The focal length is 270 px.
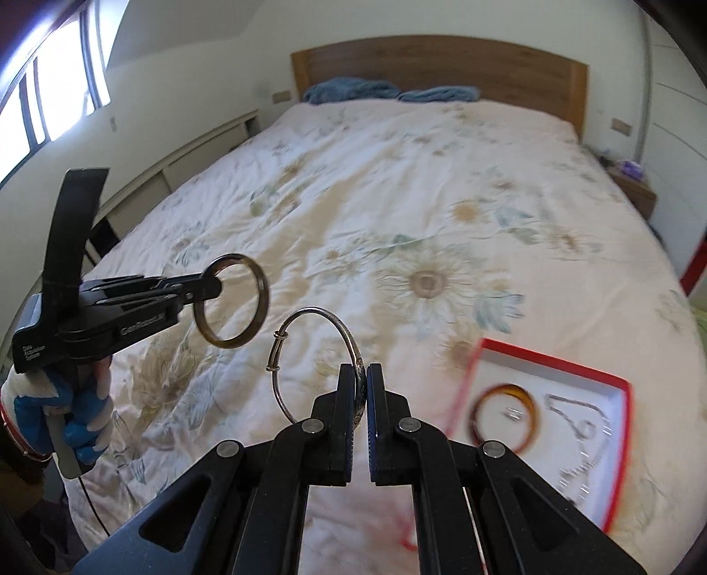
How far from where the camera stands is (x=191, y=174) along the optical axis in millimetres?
1379

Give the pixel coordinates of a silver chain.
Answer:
[573,409]

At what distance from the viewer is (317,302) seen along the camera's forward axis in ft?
1.183

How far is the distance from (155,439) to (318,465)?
1.093 ft

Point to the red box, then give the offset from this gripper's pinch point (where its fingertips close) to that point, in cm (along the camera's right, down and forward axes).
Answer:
[549,427], offset (19.2, 9.2, 7.7)

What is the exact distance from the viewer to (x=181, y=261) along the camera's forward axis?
0.449 m

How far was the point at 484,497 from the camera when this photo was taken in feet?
0.163

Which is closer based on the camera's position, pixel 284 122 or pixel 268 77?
pixel 284 122

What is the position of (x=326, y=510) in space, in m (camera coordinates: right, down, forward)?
(-0.031, 0.191, 0.194)

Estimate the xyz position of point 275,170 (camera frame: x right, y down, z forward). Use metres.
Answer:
(-0.244, -0.382, 0.700)

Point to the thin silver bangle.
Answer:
[309, 313]

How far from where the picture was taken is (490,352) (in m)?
0.253

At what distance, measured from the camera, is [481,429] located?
0.725 ft

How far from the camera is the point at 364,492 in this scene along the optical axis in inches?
7.99

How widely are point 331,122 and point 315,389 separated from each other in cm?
120.8

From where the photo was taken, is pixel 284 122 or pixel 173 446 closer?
pixel 173 446

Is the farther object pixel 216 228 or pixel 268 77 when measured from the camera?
pixel 268 77

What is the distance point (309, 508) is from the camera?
0.197 metres

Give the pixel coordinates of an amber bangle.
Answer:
(522, 399)

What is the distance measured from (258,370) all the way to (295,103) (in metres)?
2.030

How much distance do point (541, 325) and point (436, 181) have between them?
0.396 metres
